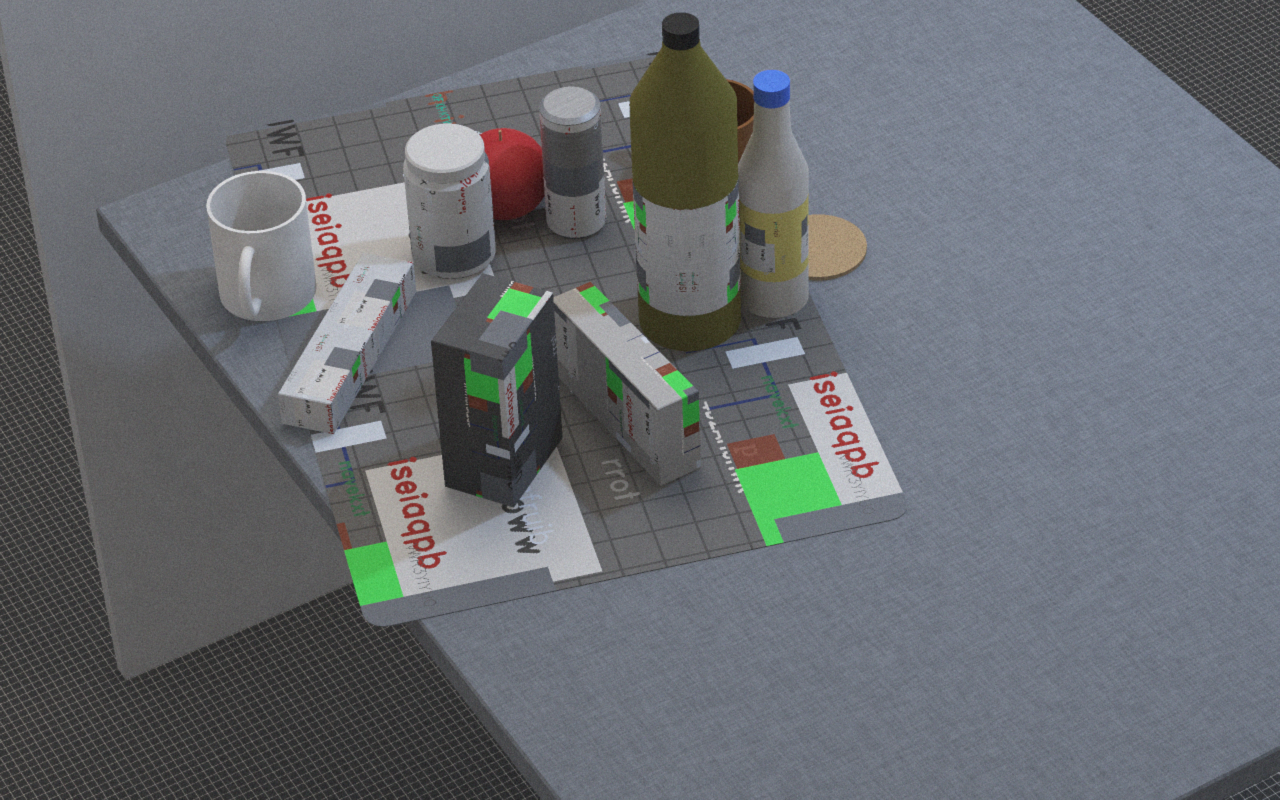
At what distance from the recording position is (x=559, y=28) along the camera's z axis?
11.708 feet

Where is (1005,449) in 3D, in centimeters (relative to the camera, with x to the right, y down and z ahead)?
(30.0, 4.1, 292.0)

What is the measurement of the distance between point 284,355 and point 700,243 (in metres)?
0.377

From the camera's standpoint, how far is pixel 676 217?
115.15 inches

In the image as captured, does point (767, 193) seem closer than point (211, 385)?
Yes

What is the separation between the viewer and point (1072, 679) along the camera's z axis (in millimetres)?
2726

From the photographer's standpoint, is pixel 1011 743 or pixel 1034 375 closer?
pixel 1011 743

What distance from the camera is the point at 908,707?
2710 millimetres

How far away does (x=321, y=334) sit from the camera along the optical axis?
3001 mm

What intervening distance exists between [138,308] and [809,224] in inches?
28.96

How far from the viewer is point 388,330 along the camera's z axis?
3040mm

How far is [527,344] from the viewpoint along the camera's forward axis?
2.819 m

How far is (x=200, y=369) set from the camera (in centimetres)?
358.0

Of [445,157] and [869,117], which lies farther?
[869,117]

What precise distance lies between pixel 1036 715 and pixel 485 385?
1.651ft

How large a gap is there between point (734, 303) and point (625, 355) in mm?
161

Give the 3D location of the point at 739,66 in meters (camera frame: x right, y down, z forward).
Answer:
(0.093, -0.311, 3.320)

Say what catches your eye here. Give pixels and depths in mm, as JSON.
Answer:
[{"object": "jar", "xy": [449, 201], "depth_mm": 3038}, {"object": "mug", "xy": [261, 245], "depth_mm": 3014}]
